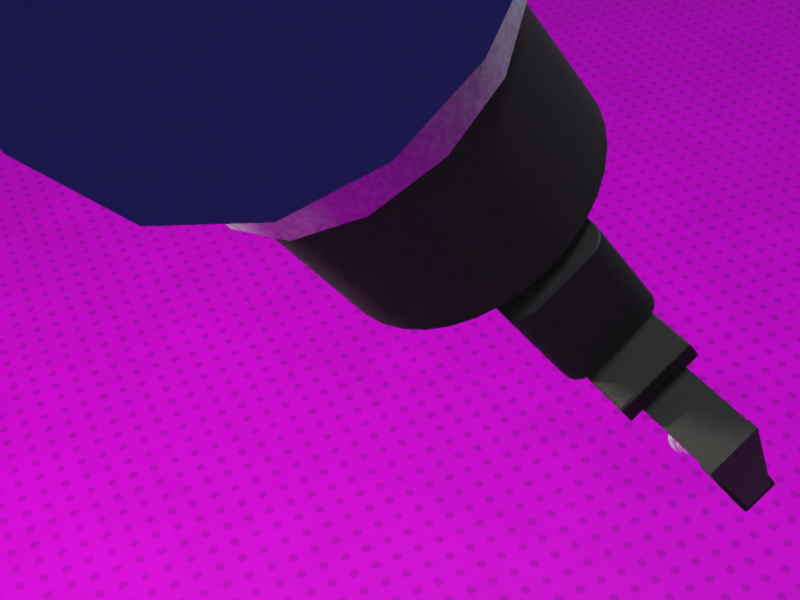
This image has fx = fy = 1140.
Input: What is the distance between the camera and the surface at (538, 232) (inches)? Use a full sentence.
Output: The range from the camera to the surface at (538, 232) is 8.6 inches.
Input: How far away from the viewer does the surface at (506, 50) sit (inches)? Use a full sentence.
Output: The surface at (506, 50) sits 7.7 inches from the camera.
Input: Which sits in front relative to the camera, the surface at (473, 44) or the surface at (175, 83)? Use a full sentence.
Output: Of the surface at (473, 44) and the surface at (175, 83), the one in front from the camera's view is the surface at (175, 83).
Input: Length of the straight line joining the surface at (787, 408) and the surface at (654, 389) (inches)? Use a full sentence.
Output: Measured in 3D, the distance from the surface at (787, 408) to the surface at (654, 389) is 24.9 inches.
